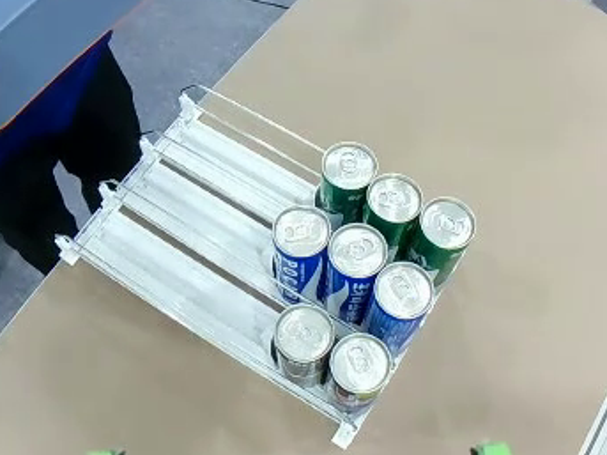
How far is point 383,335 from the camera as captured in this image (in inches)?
22.82

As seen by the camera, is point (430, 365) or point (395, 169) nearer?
point (430, 365)

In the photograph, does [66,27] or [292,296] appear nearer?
[66,27]

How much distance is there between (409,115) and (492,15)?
9.34 inches

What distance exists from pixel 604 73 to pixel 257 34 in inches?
56.16

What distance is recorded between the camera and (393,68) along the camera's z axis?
2.678ft

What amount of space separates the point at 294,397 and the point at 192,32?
1.704 meters

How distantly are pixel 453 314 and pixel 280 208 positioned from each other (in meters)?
0.225

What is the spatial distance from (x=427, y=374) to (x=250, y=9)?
176.1 centimetres

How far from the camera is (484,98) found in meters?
0.799

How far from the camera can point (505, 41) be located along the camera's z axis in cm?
84.4

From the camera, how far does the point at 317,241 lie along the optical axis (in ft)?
1.811

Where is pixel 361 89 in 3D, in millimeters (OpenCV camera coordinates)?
(74, -177, 799)

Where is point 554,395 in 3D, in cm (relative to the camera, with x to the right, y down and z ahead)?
(27.1, 17.8, 63.3)

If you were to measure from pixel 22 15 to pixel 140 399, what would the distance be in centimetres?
39.2

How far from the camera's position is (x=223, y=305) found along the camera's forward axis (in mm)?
666

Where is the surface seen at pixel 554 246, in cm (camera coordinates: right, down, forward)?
(29.5, 2.1, 70.9)

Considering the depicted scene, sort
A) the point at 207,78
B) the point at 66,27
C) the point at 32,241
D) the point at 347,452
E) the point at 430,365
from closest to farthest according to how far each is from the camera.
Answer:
1. the point at 66,27
2. the point at 347,452
3. the point at 430,365
4. the point at 32,241
5. the point at 207,78

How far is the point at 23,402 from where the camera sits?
62.0 centimetres

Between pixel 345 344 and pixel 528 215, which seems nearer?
pixel 345 344

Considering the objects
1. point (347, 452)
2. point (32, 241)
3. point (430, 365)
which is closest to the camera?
point (347, 452)

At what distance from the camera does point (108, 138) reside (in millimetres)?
1108

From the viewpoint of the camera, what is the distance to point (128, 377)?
63.6 centimetres
